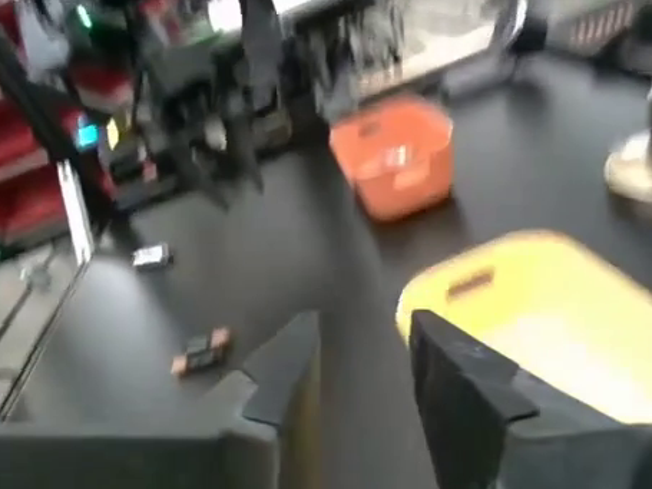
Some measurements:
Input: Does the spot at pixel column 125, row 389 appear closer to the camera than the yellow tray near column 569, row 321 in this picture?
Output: No.
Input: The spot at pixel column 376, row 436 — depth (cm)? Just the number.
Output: 28.8
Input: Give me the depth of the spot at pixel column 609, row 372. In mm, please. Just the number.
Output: 256
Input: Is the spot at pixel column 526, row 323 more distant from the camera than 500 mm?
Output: No.
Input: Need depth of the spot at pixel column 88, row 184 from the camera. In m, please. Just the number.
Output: 0.731
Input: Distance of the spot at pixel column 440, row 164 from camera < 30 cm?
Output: No.
